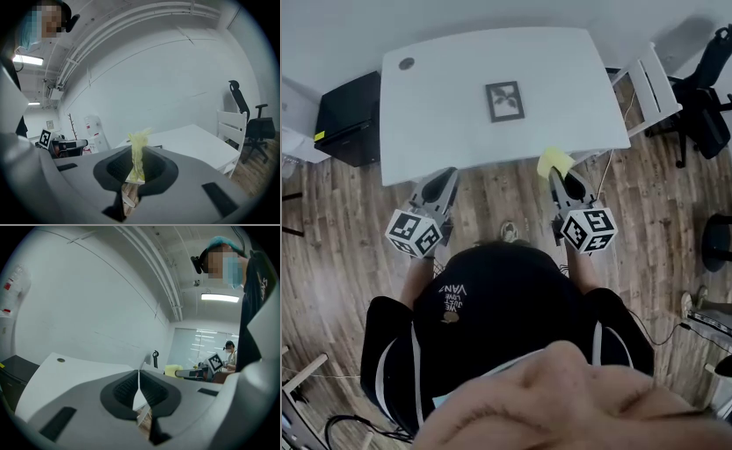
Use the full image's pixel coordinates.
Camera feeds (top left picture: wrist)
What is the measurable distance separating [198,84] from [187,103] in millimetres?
347

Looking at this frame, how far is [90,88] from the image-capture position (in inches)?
55.25

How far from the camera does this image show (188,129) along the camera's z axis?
0.565 meters

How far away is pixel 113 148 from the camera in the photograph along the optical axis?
4.328ft

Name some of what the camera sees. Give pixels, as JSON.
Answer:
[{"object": "cloth", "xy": [138, 153]}]

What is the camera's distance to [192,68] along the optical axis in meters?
0.743

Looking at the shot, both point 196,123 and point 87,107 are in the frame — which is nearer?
point 196,123

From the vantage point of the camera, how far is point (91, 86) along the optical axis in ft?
4.528

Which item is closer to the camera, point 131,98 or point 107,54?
point 131,98

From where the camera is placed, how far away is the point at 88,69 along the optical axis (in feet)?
4.510

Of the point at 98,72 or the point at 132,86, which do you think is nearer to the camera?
the point at 132,86

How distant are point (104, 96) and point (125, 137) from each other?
93.0 cm

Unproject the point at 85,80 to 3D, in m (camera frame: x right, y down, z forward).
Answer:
(-1.513, -0.861, 1.449)

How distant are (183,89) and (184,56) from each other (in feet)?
1.889

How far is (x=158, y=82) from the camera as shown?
0.934 meters

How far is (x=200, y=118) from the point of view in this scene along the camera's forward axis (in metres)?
0.775

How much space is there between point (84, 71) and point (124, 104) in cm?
179.8

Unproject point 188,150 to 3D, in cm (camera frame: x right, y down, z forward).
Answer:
(29.4, 23.4, 30.9)
